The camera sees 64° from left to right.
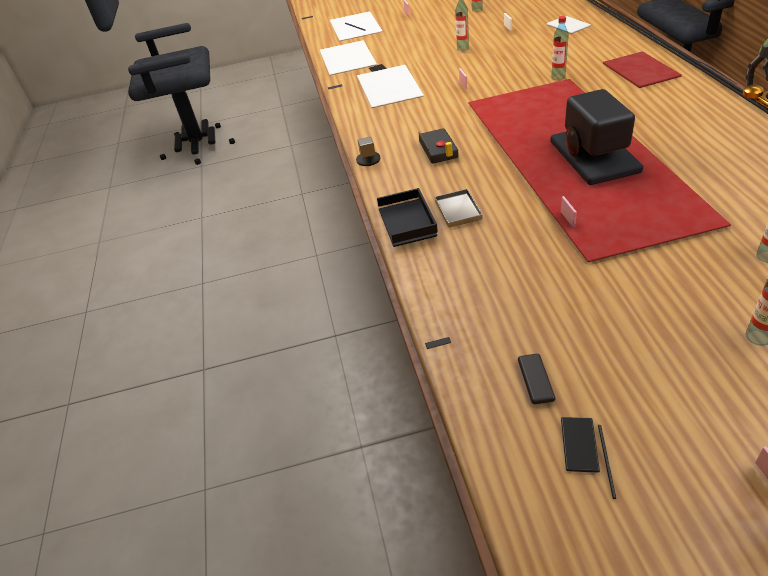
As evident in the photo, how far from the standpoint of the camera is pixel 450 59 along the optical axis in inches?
117.07

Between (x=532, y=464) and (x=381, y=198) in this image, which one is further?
(x=381, y=198)

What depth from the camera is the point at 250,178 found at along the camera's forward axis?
152.24 inches

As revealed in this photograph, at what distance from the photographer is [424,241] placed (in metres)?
2.00

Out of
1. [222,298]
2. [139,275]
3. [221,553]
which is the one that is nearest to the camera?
[221,553]

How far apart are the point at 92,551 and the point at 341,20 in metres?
2.91

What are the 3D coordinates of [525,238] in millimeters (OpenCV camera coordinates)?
(446, -156, 1944)

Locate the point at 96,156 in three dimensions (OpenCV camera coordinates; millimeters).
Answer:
(-2025, -926, 4344)

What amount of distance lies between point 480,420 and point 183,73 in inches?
124.26

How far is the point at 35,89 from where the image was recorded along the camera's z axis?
5.03m

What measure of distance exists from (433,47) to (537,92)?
0.75 m

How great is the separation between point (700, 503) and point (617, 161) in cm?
122.0

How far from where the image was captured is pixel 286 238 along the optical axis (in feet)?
11.05

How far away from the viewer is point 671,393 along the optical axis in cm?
146.7

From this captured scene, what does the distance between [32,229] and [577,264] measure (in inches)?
131.72

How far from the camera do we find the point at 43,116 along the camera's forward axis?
4.96 meters

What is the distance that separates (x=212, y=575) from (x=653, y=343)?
1583 millimetres

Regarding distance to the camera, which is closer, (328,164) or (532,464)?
(532,464)

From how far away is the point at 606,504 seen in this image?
1.29 metres

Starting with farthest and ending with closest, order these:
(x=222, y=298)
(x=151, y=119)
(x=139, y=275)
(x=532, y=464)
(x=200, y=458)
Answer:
(x=151, y=119)
(x=139, y=275)
(x=222, y=298)
(x=200, y=458)
(x=532, y=464)

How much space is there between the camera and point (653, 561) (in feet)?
3.93

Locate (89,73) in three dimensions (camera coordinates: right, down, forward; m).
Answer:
(-2.405, -1.752, 5.037)

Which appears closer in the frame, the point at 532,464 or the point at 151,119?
the point at 532,464
